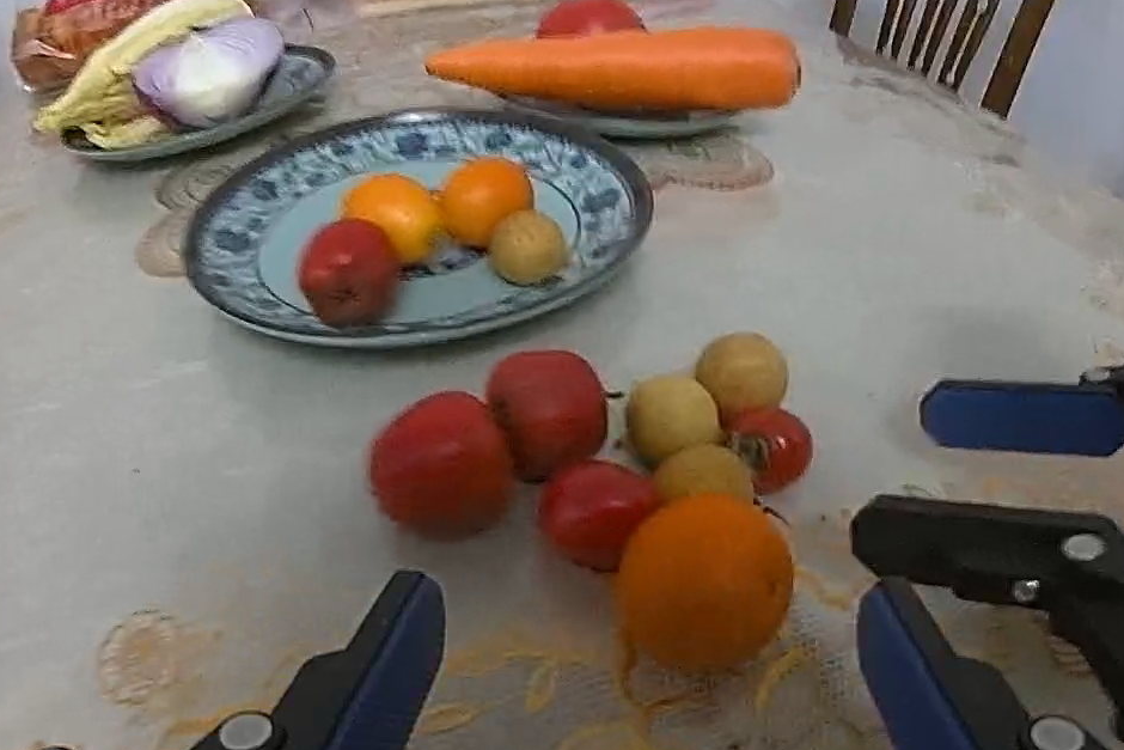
If the tomato located at (440, 461) started tipping sideways toward the long carrot, which side of the tomato located at (440, 461), left or right as the camera sees it, would need a brace?
right
Suppose scene points in front of the lens get negative z values. Which object's z is the minimum of the two, the tomato located at (440, 461) or the long carrot?
the long carrot
Would the long carrot need a longer hook than the large orange located at (707, 579) to pull it in to the camera?
yes
Project the centers of the large orange located at (707, 579) and the tomato located at (440, 461) onto the image's horizontal axis. Which end of the resulting interval, right or left, comes from the tomato located at (440, 461)?
left
